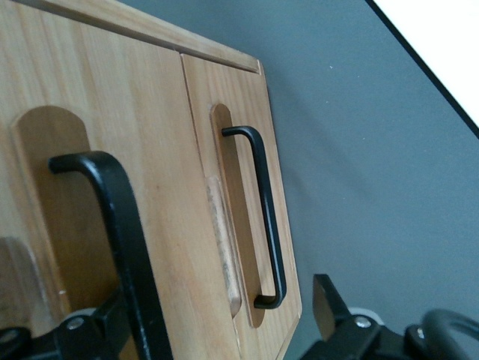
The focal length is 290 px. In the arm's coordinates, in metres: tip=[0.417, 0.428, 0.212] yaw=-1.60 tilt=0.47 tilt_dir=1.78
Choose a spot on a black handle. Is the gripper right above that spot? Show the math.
Black handle: at (263, 301)
Where the gripper would land: (318, 182)
Gap right in the image ≈ -0.019 m
Gap up in the image ≈ -0.085 m
Image right, in the arm's axes = (cos(yaw), sin(yaw)) = (cos(-1.60), sin(-1.60)) = (-0.029, -1.000)
Image up, in the arm's axes = (-sin(yaw), cos(yaw)) = (1.000, -0.029)
Move = gap right × image right + gap up × image up = -0.019 × (-0.029, -1.000) + (-0.085) × (1.000, -0.029) = (-0.084, 0.021) m
Target = tip + move = (0.417, 0.428) + (-0.084, 0.021) = (0.333, 0.449) m
Distance to move = √((-0.084)² + 0.021²) = 0.087 m
Lined up (within 0.02 m)? 0.087 ≥ 0.02, so no
